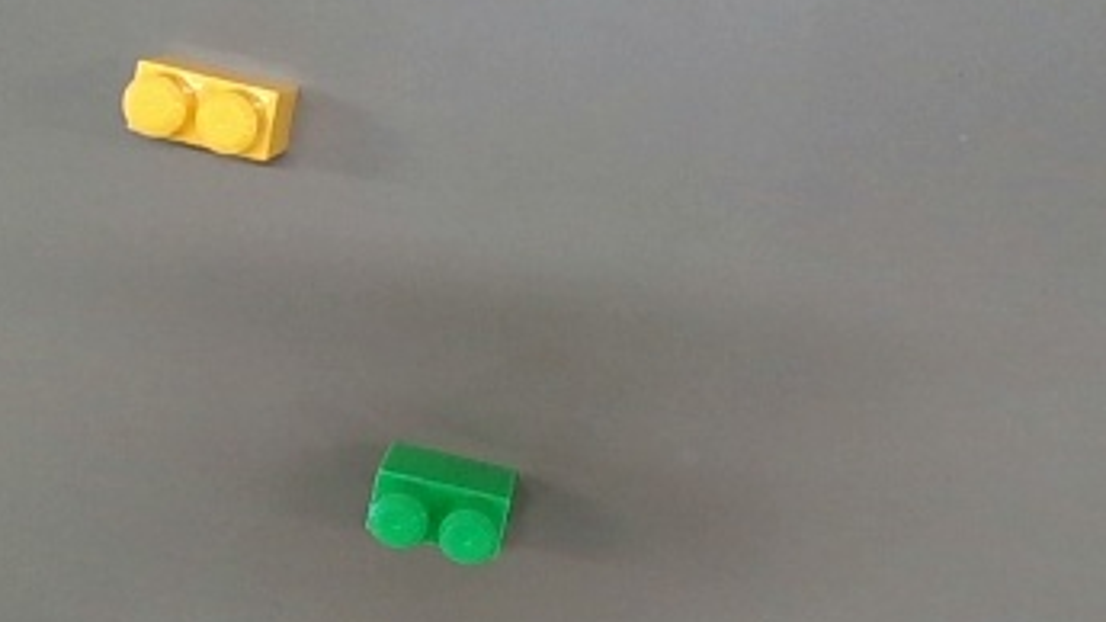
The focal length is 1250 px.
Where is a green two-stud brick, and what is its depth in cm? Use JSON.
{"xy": [434, 498], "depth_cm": 56.4}
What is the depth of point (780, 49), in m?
0.558
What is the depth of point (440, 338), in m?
0.590
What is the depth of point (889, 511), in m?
0.604
